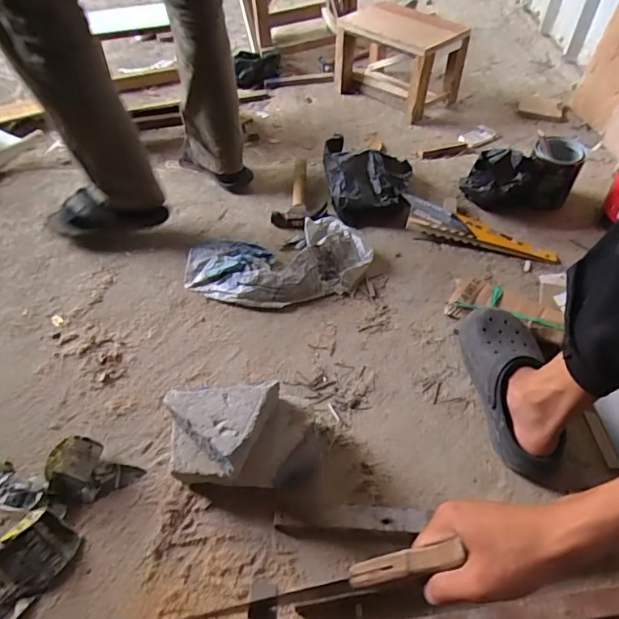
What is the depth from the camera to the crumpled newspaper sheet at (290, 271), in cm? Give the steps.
Opposite edges: (184, 287), (368, 245)
Real size across the line of sight: about 37.8 cm
Apparent size = sqrt((368 - 184)^2 + (287 - 245)^2) = 189 px
Focal length: about 480 px
Depth = focal length * real size / apparent size = 480 * 37.8 / 189 = 96.0 cm
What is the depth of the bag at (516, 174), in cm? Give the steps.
Opposite edges: (459, 180), (577, 176)
Real size across the line of sight: about 26.3 cm
Apparent size = sqrt((577 - 459)^2 + (180 - 176)^2) = 118 px
Depth = focal length * real size / apparent size = 480 * 26.3 / 118 = 107.0 cm
